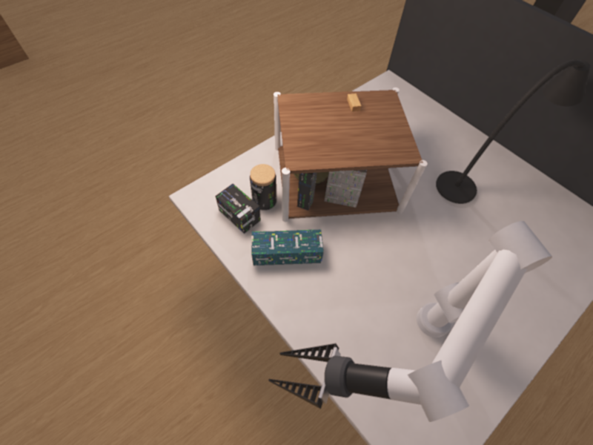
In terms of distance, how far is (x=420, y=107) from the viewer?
1.423 metres

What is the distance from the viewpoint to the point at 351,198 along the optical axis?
111.0 centimetres

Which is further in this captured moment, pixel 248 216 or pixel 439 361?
pixel 248 216

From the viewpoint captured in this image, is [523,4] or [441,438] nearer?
[441,438]

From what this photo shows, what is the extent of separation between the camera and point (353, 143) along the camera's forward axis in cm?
99.2

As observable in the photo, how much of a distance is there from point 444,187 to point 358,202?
11.63 inches

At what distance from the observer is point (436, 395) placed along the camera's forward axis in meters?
0.538

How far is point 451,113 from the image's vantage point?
1.408 m

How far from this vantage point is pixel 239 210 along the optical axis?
1.045 m

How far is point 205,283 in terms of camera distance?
185.8 cm

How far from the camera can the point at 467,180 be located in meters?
1.212

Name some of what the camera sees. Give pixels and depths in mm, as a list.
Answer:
- jar [263, 186]: 1039 mm
- box [238, 208]: 1049 mm

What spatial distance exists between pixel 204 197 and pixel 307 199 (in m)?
0.332

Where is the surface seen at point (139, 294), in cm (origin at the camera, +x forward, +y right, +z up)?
(181.5, -78.0, -36.0)

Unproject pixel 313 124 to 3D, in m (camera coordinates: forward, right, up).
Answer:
(1.026, 0.049, 0.276)

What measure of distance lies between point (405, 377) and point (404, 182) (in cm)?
77.1

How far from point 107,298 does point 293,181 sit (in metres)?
1.217

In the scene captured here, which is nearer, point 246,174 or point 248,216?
point 248,216
